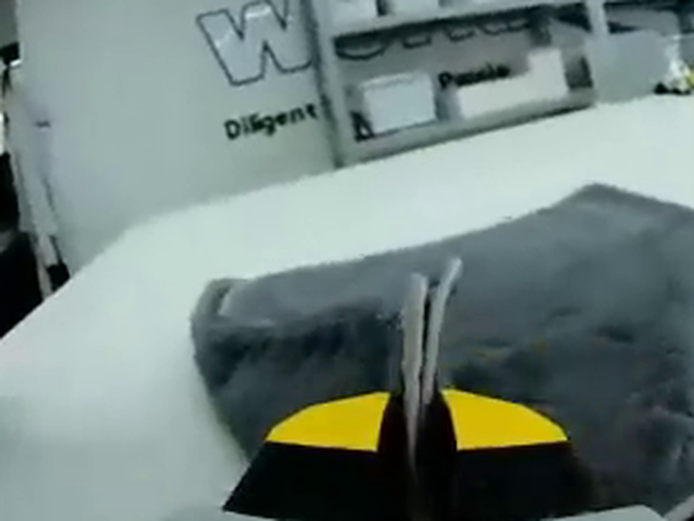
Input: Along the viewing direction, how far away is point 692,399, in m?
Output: About 0.13 meters.
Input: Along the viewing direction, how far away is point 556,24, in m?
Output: About 2.73 meters.
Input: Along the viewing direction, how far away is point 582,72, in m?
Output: About 2.69 meters.
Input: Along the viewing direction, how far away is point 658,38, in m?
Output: About 1.97 meters.
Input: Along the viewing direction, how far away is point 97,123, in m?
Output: About 2.39 meters.
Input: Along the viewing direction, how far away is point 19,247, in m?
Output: About 2.17 meters.
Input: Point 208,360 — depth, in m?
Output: About 0.29 meters.
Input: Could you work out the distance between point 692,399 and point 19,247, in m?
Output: About 2.75 meters.
